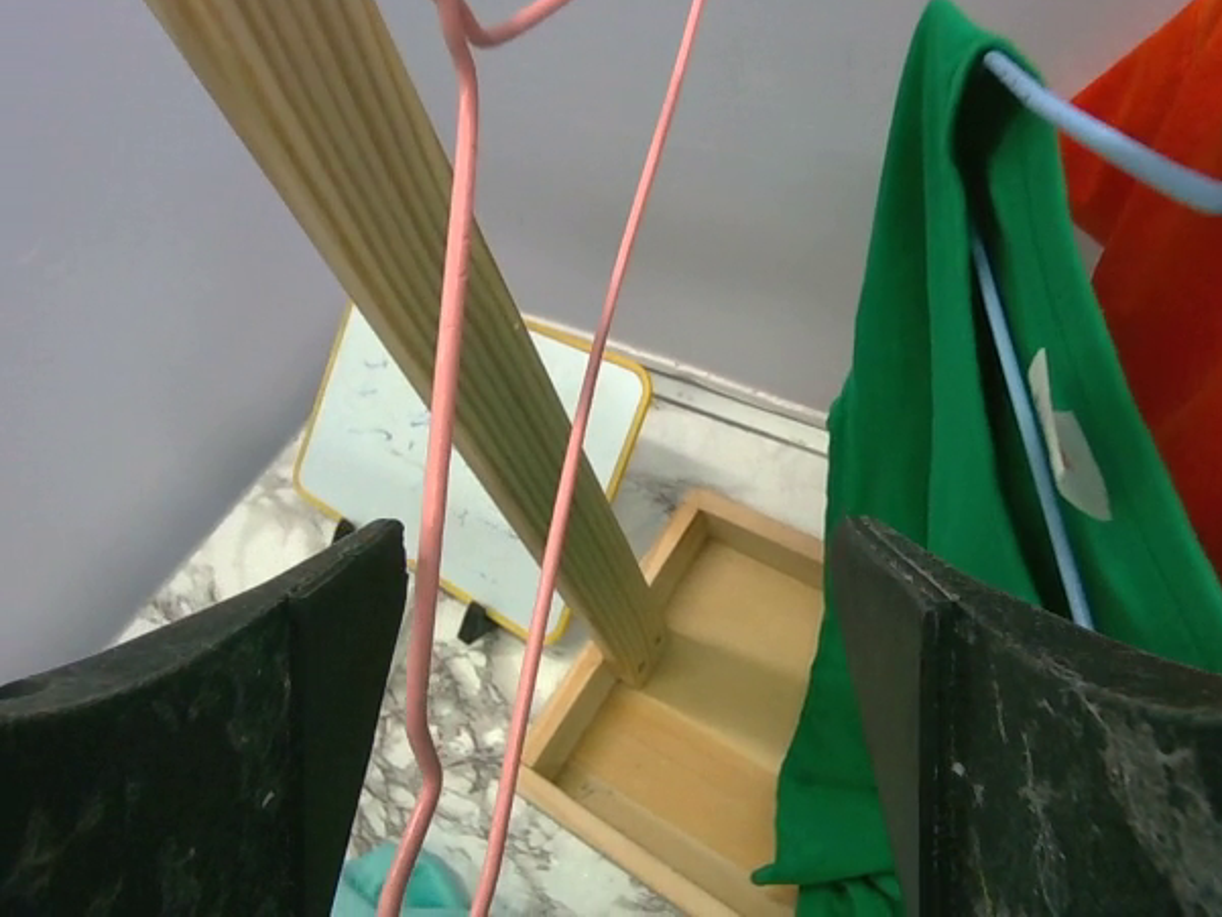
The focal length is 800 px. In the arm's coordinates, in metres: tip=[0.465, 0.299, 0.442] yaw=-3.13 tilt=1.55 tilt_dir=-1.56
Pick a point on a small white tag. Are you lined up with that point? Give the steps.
Small white tag: pixel (1072, 464)
Going straight down, the gripper lands at: (761, 877)
Error right in the picture: about 0.096 m
Error up in the picture: about 0.025 m
Picture right, in the arm's axes = (cos(yaw), sin(yaw)) = (cos(-3.13), sin(-3.13)) = (-1.000, -0.012)
Picture up, in the arm's axes = (-sin(yaw), cos(yaw)) = (0.012, -1.000)
Move = error right * picture right + error up * picture up = 0.096 * (-1.000, -0.012) + 0.025 * (0.012, -1.000) = (-0.096, -0.026) m
New position = tip + move = (0.465, 0.299) + (-0.096, -0.026) = (0.369, 0.273) m
Length of the move = sqrt((-0.096)^2 + (-0.026)^2) = 0.099 m
Lined up (within 0.02 m)? 0.099 >= 0.02, so no
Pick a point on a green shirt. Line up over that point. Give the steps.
Green shirt: pixel (956, 118)
Going straight down, the gripper lands at: (761, 877)
Error right in the picture: about 0.094 m
Error up in the picture: about 0.128 m
Picture right, in the arm's axes = (cos(yaw), sin(yaw)) = (cos(-3.13), sin(-3.13)) = (-1.000, -0.012)
Picture up, in the arm's axes = (-sin(yaw), cos(yaw)) = (0.012, -1.000)
Move = error right * picture right + error up * picture up = 0.094 * (-1.000, -0.012) + 0.128 * (0.012, -1.000) = (-0.092, -0.129) m
New position = tip + move = (0.465, 0.299) + (-0.092, -0.129) = (0.373, 0.170) m
Length of the move = sqrt((-0.092)^2 + (-0.129)^2) = 0.158 m
Lined up before moving (within 0.02 m)? 0.158 >= 0.02, so no
